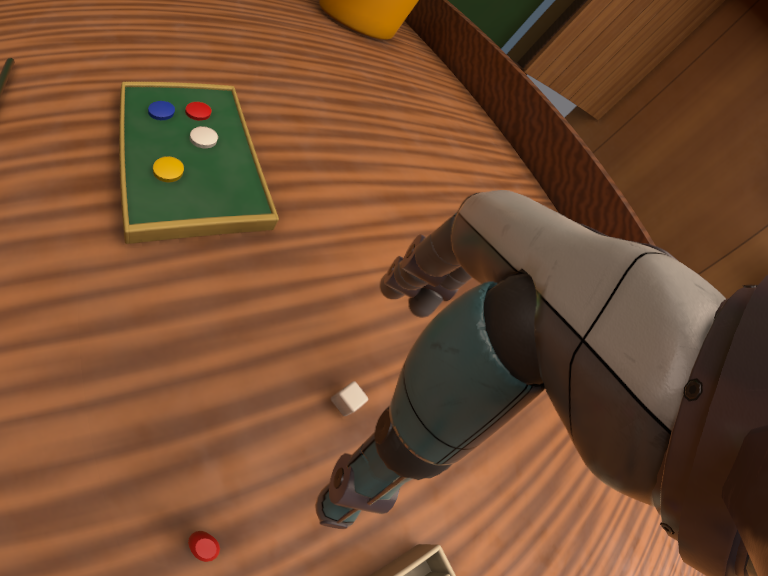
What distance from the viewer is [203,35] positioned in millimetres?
410

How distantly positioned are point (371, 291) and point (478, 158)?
0.383 metres

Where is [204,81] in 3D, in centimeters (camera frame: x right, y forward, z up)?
(-20.2, 36.5, 23.2)

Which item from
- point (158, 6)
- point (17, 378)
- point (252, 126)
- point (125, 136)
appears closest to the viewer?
point (17, 378)

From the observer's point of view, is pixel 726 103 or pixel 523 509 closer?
pixel 523 509

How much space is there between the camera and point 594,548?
0.315 m

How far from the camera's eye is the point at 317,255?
0.327 meters

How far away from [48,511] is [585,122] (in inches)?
109.33

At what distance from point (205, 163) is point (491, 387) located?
0.978 feet

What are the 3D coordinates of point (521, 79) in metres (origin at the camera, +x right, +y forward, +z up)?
(0.280, 0.683, 0.425)

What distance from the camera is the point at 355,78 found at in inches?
21.22

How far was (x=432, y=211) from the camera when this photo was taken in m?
0.451

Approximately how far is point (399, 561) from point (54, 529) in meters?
0.215

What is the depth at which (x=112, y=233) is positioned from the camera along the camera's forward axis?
0.235m

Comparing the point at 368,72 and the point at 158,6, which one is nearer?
the point at 158,6

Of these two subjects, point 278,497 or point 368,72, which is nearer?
point 278,497

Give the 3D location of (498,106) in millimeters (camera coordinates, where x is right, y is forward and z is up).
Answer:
(241, 738, 383)

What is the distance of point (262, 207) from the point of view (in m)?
0.304

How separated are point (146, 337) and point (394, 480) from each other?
0.598 feet

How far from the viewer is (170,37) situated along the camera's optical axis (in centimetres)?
37.5

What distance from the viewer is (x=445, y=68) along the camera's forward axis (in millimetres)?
804

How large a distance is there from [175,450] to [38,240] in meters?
0.177

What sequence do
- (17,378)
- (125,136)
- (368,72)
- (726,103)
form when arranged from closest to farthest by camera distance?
(17,378), (125,136), (368,72), (726,103)
